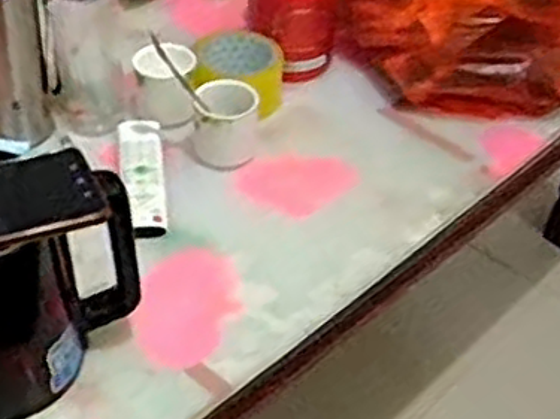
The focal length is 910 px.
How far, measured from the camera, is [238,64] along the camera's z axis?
3.288 ft

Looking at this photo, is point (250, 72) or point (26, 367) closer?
point (26, 367)

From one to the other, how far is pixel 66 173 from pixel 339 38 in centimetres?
47.4

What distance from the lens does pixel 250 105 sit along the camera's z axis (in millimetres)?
934

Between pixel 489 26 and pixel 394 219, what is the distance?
23.8 centimetres

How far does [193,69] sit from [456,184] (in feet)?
0.983

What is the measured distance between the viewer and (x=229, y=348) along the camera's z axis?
0.756 metres

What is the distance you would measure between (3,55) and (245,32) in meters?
0.280

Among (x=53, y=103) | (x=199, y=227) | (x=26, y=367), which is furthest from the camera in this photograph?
(x=53, y=103)

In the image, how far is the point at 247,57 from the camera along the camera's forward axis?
1.004 metres

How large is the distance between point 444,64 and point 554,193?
61.2 centimetres

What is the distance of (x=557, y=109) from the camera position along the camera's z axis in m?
1.001

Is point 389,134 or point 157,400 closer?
point 157,400

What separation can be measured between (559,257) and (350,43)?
700mm

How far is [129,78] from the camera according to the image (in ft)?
3.078

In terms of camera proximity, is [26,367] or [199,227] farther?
[199,227]

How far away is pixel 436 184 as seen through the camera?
93.8 cm

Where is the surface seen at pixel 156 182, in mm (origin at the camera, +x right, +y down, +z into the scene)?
(-120, -26, 876)

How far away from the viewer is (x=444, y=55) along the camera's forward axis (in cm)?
97.7

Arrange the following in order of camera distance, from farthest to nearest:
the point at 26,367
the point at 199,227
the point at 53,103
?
1. the point at 53,103
2. the point at 199,227
3. the point at 26,367

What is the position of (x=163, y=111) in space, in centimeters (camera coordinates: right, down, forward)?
(-12.5, -10.6, 97.3)

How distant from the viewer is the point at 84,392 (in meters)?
0.703

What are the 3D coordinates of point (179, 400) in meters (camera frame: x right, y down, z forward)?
(-0.078, 0.148, 0.708)
